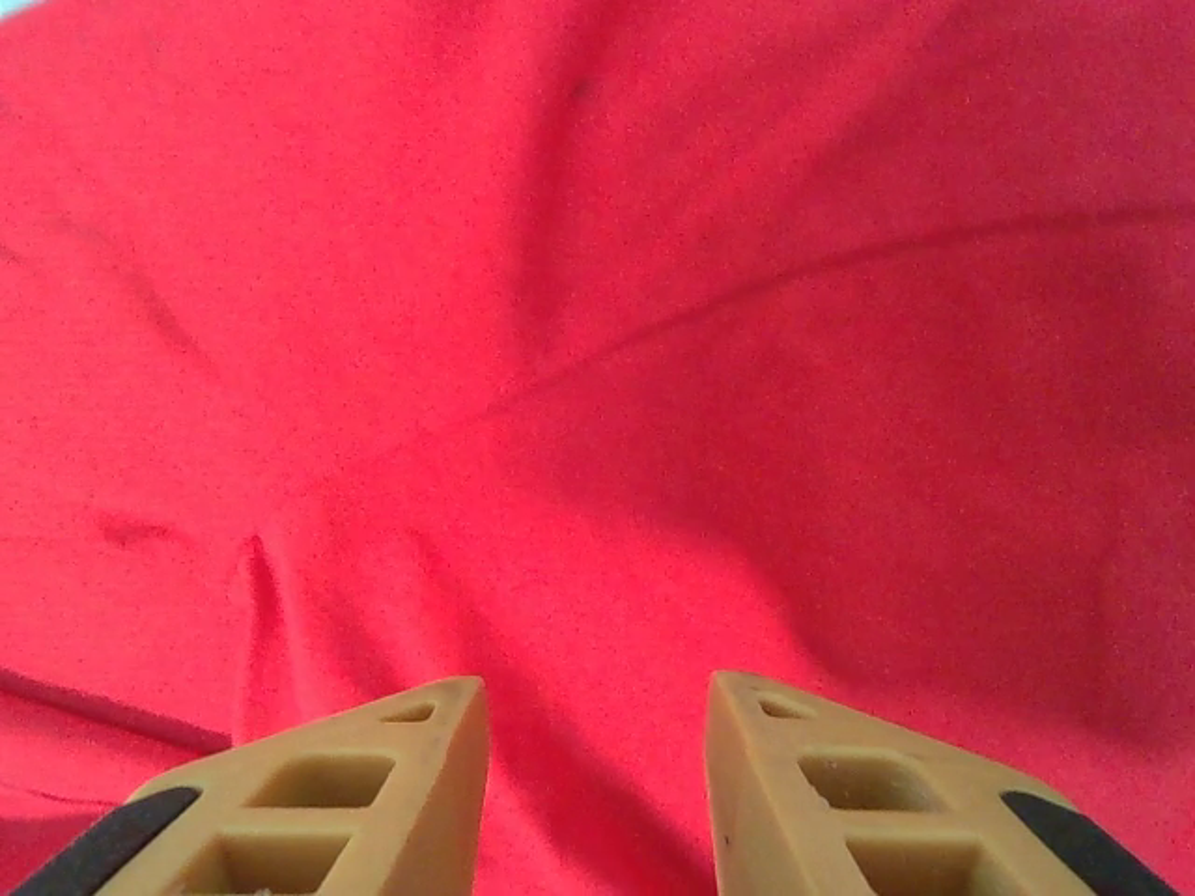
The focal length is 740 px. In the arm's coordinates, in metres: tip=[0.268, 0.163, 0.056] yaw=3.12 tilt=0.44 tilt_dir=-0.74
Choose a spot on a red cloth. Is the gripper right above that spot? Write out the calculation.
Red cloth: pixel (590, 355)
Spot straight below the gripper: (674, 594)
Offset right in the image ≈ -0.015 m
Offset up in the image ≈ 0.043 m
Image right, in the arm's axes = (cos(yaw), sin(yaw)) = (cos(3.12), sin(3.12)) = (-1.000, 0.022)
Image up, in the arm's axes = (-sin(yaw), cos(yaw)) = (-0.022, -1.000)
Move = offset right · image right + offset up · image up = -0.015 · (-1.000, 0.022) + 0.043 · (-0.022, -1.000) = (0.014, -0.043) m
Goal = tip + move = (0.268, 0.163) + (0.014, -0.043) = (0.282, 0.120) m
Distance to move = √(0.014² + (-0.043)²) = 0.045 m
Lined up (within 0.02 m)? 0.045 ≥ 0.02, so no
